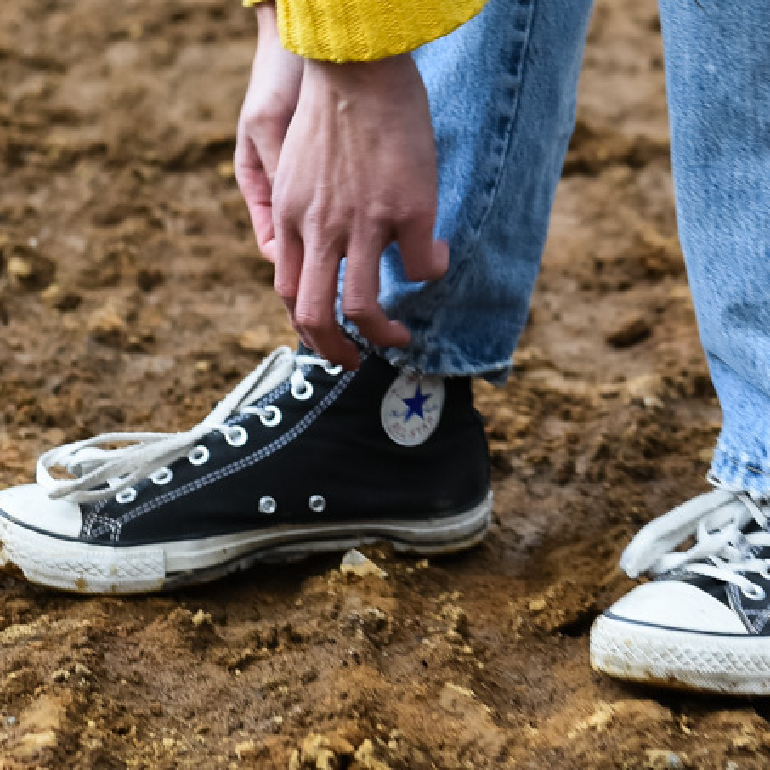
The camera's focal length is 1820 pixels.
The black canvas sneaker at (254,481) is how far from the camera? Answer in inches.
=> 38.6in or so.
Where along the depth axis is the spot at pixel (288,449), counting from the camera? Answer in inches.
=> The camera is 38.8in from the spot at pixel (288,449).
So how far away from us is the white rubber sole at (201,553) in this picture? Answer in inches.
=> 38.4in or so.
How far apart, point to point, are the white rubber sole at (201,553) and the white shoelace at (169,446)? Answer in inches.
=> About 2.4in, straight-line.
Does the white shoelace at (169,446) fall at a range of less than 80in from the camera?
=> Yep.
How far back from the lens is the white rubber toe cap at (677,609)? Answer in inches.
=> Depth: 34.7in.
